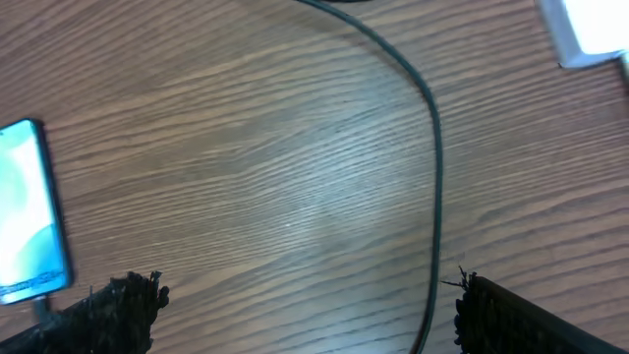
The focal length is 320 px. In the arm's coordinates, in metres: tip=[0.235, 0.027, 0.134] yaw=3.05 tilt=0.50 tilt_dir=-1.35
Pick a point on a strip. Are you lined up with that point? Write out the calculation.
Strip: at (590, 24)
Going straight down, the gripper lands at: (344, 231)
Gap right in the picture ≈ 0.149 m
Gap up in the picture ≈ 0.132 m
Picture right, in the arm's axes = (cos(yaw), sin(yaw)) = (cos(3.05), sin(3.05)) = (-0.996, 0.091)
Picture up, in the arm's axes = (-sin(yaw), cos(yaw)) = (-0.091, -0.996)
Move = gap right * picture right + gap up * picture up = 0.149 * (-0.996, 0.091) + 0.132 * (-0.091, -0.996) = (-0.160, -0.118) m
Goal = tip + move = (0.235, 0.027) + (-0.160, -0.118) = (0.075, -0.091) m
Distance to move = sqrt((-0.160)^2 + (-0.118)^2) = 0.199 m
Lined up (within 0.02 m)? 0.199 >= 0.02, so no
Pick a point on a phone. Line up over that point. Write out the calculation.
Phone: at (24, 212)
Going straight down, the gripper lands at: (344, 231)
Gap right in the picture ≈ -0.290 m
Gap up in the picture ≈ 0.008 m
Picture right, in the arm's axes = (cos(yaw), sin(yaw)) = (cos(3.05), sin(3.05)) = (-0.996, 0.091)
Picture up, in the arm's axes = (-sin(yaw), cos(yaw)) = (-0.091, -0.996)
Move = gap right * picture right + gap up * picture up = -0.290 * (-0.996, 0.091) + 0.008 * (-0.091, -0.996) = (0.288, -0.034) m
Goal = tip + move = (0.235, 0.027) + (0.288, -0.034) = (0.523, -0.007) m
Distance to move = sqrt(0.288^2 + (-0.034)^2) = 0.290 m
Lined up before the move (within 0.02 m)? 0.290 >= 0.02, so no
